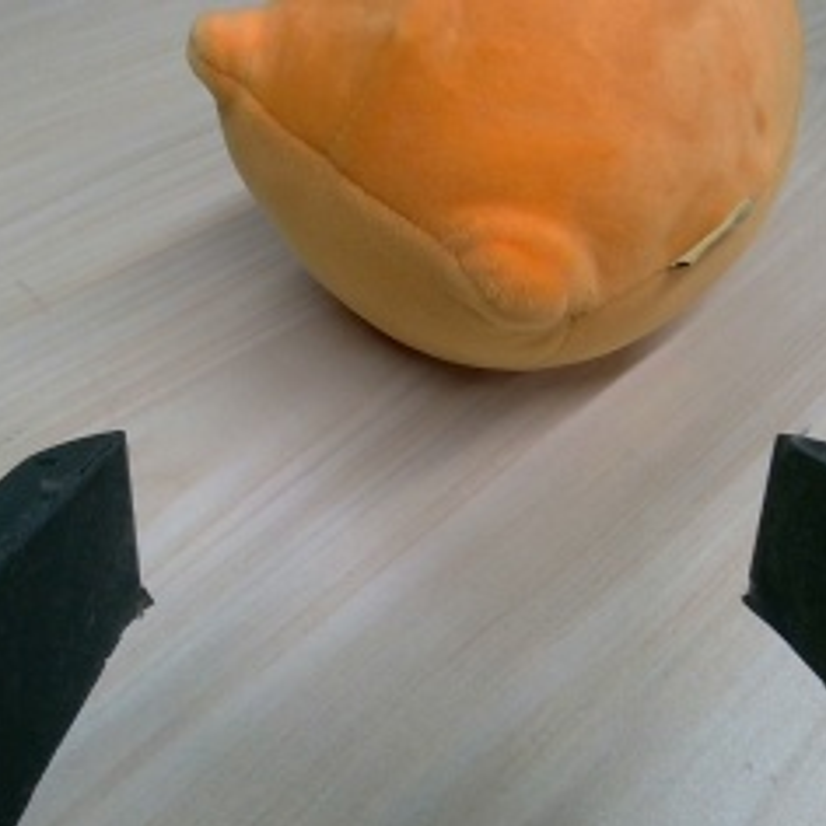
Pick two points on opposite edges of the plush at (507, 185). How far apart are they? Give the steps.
True span ≈ 12.1 cm
Opposite edges: (246, 185), (782, 185)
Span in pixels = 782 − 246 = 536 px
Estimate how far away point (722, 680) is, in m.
0.152
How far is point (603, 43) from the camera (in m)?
0.141
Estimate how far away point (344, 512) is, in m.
0.179
